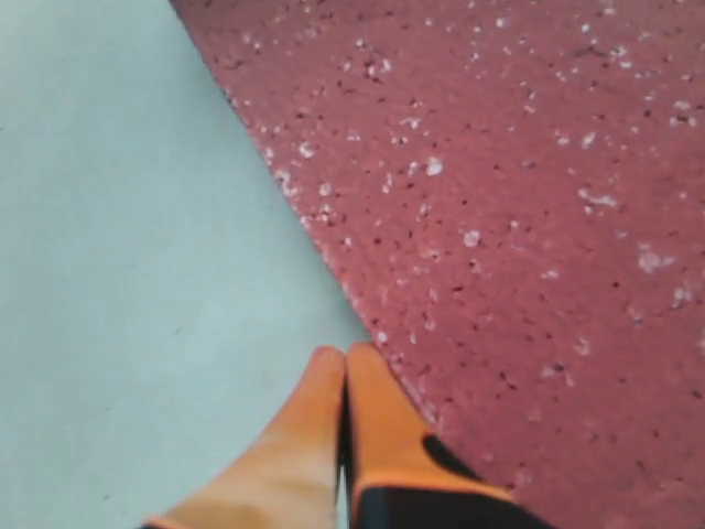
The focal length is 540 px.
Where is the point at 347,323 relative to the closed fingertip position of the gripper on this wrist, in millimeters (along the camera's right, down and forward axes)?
(-1, -7, 44)

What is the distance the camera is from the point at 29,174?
192 mm

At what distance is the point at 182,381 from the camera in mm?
167

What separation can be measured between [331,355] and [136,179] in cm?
11.3

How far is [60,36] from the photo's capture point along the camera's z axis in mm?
205

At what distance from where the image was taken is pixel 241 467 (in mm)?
71

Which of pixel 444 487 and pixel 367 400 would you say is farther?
pixel 367 400

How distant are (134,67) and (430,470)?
179 millimetres

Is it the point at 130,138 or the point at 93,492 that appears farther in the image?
the point at 130,138

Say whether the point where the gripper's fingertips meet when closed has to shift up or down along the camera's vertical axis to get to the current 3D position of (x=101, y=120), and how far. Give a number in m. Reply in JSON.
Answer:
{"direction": "up", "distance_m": 0.074}

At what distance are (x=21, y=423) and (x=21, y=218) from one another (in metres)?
0.068

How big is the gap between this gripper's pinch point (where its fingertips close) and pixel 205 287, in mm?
72

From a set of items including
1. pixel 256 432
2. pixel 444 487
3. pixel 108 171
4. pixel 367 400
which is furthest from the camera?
pixel 108 171

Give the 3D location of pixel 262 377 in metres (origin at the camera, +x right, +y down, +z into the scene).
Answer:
(-0.027, 0.041, 0.164)

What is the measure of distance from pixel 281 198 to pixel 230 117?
0.116ft

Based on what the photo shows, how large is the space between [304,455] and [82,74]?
17.9cm

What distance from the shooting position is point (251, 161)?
182 millimetres

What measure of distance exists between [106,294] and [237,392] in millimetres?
55

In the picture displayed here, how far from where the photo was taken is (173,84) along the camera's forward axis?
193 millimetres

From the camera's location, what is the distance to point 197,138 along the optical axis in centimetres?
18.6

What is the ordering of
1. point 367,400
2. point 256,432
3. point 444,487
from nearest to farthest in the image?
point 444,487 → point 367,400 → point 256,432

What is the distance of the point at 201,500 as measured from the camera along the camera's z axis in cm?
6.3

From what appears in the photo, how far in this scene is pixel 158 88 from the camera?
0.194 metres

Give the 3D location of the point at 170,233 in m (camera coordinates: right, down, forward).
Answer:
(-0.060, -0.003, 0.179)

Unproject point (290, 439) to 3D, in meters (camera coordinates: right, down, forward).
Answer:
(-0.009, 0.029, 0.079)

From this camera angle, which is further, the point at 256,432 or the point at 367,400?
the point at 256,432

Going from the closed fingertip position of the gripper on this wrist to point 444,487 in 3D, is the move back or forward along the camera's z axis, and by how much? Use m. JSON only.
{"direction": "back", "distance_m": 0.052}
